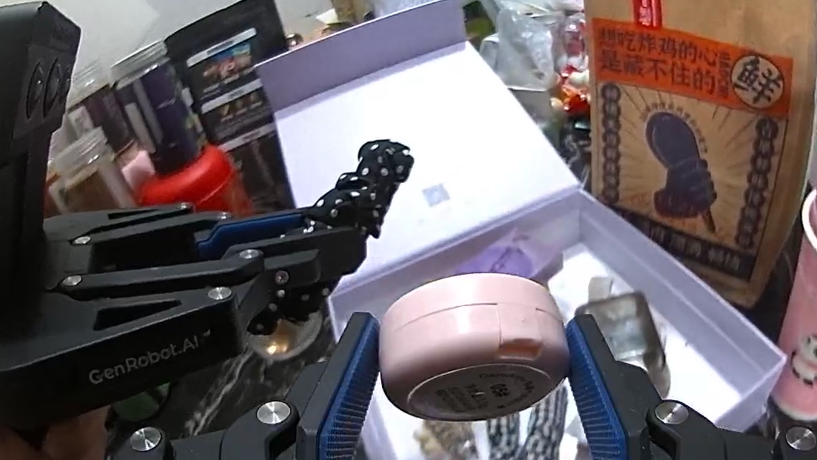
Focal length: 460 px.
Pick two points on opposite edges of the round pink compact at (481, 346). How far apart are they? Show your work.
True size ≈ 4.4 cm
Endpoints: (380, 356), (566, 339)
Apparent size = √((566 - 380)² + (356 - 339)²) = 187 px
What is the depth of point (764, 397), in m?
0.205
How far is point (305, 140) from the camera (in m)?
0.406
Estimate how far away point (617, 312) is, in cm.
23.8
